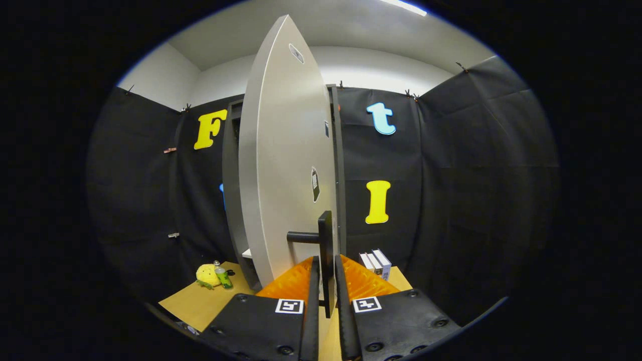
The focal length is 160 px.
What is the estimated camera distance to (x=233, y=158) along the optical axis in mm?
480

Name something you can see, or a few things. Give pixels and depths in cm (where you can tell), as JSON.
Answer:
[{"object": "wooden table", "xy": [201, 306]}, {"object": "black bar handle", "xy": [326, 250]}, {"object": "small green bottle", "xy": [223, 277], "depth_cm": 54.8}, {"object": "shoe cabinet", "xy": [231, 200], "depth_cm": 46.8}]

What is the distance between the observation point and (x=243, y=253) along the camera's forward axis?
47.1 centimetres

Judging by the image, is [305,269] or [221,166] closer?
[305,269]

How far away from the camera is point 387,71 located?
0.927m

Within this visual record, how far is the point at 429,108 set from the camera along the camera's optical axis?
802 mm

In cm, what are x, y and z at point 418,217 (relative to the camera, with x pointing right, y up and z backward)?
(61.0, -23.2, -94.1)

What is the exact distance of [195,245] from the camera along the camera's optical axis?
789 millimetres

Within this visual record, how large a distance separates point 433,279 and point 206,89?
2.302 m

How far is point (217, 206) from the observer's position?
0.831 metres

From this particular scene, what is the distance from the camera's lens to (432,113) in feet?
2.579

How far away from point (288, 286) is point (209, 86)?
1538 millimetres

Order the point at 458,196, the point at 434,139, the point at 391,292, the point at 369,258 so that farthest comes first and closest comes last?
the point at 434,139 → the point at 458,196 → the point at 369,258 → the point at 391,292

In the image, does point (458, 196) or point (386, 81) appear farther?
point (386, 81)

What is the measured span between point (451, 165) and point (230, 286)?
1.372 m

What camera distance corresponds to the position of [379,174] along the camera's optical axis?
92.0 cm

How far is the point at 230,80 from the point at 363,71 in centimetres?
102.2

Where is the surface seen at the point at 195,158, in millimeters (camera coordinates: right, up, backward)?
(-844, 216, -809)
